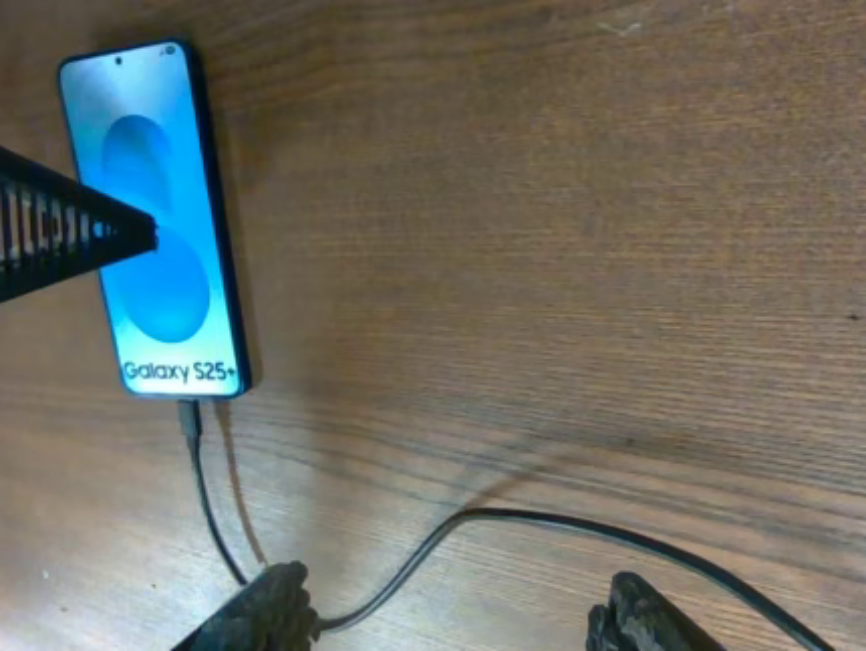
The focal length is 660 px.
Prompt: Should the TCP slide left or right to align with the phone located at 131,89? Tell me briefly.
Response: It's left for the phone located at 131,89.

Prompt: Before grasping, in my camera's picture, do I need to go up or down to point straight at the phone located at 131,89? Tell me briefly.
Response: That's a move up.

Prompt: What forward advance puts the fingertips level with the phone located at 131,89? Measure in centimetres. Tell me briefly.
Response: Roughly 24.1 centimeters ahead of the tips.

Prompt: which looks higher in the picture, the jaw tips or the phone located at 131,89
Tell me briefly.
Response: In the picture, the phone located at 131,89 appears higher than the jaw tips.

